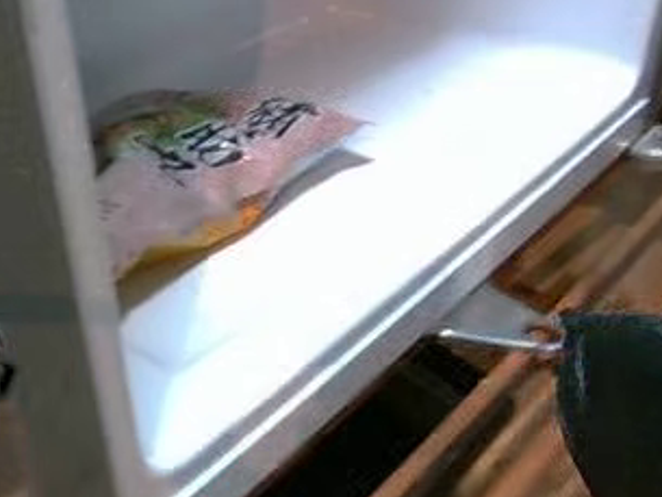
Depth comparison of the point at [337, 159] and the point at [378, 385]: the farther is the point at [337, 159].
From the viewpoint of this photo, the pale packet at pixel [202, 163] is fourteen inches away.
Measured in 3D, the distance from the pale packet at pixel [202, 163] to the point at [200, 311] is three inches.
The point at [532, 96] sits eighteen inches from the camera.
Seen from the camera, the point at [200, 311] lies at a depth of twelve inches.
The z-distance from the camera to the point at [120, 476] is eight inches.
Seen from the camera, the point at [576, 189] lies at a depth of seventeen inches.
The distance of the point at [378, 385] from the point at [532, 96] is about eight inches.
